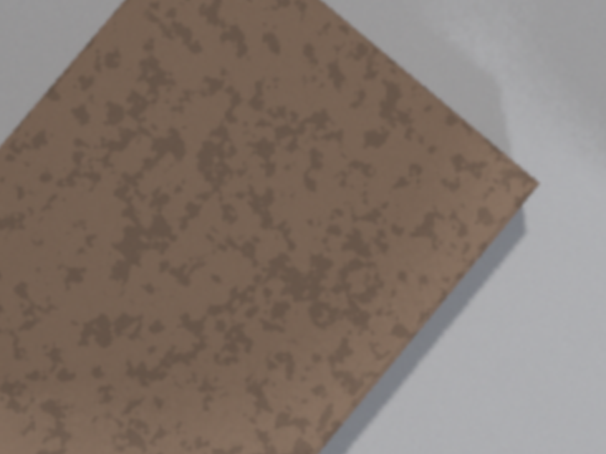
[INFO] lens-to-point at (193,49) distance: 144 mm
[INFO] camera proximity the point at (319,74) vs the point at (523,145): The point at (319,74)
[INFO] 3D distance between the point at (263,233) and the box at pixel (157,296): 15 mm
[INFO] the box at pixel (157,296) distance from lens: 144 mm
[INFO] distance from camera to the point at (541,218): 164 mm
[INFO] the point at (569,351) camera range: 164 mm
